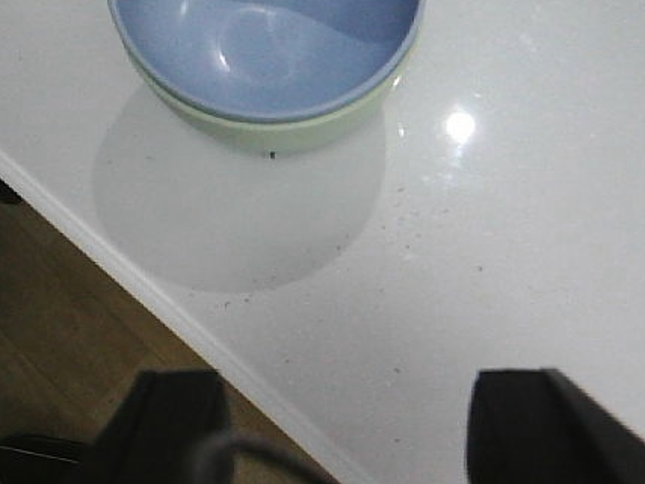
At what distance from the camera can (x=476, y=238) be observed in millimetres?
342

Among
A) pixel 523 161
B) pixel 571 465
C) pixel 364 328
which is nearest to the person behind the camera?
pixel 571 465

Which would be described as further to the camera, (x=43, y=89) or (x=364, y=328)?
(x=43, y=89)

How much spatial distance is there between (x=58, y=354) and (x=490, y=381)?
1014 millimetres

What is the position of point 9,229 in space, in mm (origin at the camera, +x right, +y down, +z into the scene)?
(-458, -19, 1104)

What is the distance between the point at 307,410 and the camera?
12.31 inches

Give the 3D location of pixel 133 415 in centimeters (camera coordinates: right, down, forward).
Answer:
(-2.4, 2.2, 9.5)

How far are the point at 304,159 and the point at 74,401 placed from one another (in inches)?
30.14

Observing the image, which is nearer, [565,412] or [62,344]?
[565,412]

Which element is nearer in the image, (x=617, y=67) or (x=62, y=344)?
(x=617, y=67)

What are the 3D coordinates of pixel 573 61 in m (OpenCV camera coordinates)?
(0.129, -0.093, 0.381)

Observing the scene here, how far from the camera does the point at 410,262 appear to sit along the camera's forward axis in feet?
1.11

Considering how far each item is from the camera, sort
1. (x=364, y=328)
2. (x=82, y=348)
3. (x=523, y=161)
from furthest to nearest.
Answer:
1. (x=82, y=348)
2. (x=523, y=161)
3. (x=364, y=328)

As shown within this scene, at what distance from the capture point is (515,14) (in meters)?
0.39

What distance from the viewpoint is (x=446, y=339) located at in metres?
0.32

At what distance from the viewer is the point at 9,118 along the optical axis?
1.209 feet

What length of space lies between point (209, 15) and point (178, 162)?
74 mm

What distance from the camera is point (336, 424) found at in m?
0.31

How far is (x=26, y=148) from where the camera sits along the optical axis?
0.36 metres

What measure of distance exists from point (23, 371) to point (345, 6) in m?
0.83

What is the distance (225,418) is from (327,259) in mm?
237

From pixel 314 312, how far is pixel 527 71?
168 mm

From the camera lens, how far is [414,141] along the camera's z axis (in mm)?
363
